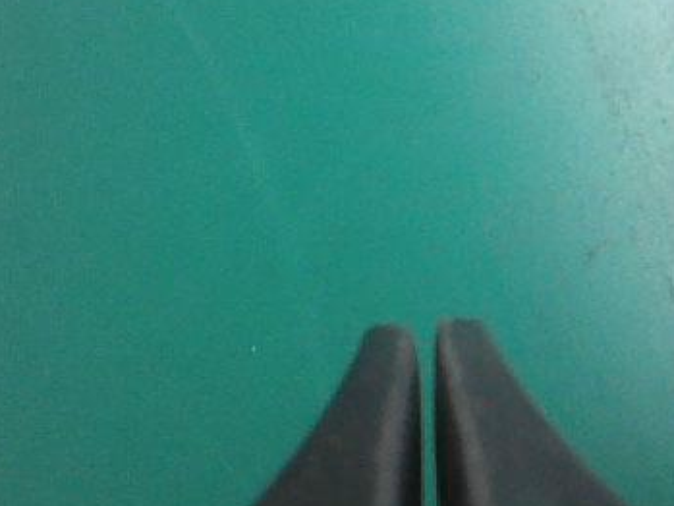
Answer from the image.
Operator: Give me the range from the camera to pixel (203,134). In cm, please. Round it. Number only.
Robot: 45
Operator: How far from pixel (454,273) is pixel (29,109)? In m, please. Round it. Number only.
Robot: 0.25
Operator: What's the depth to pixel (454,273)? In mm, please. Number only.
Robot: 388
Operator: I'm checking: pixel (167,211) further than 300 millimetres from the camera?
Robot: yes
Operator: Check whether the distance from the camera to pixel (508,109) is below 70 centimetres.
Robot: yes
